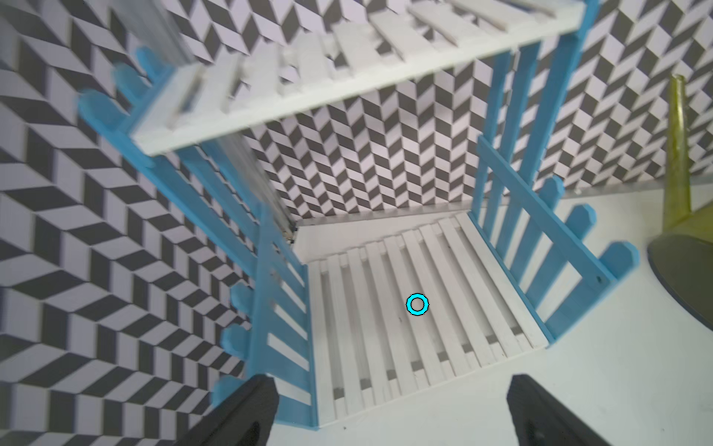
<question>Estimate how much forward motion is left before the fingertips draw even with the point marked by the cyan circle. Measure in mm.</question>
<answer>About 209 millimeters.</answer>
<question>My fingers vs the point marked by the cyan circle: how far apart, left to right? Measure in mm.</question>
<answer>Right 65 millimeters.</answer>
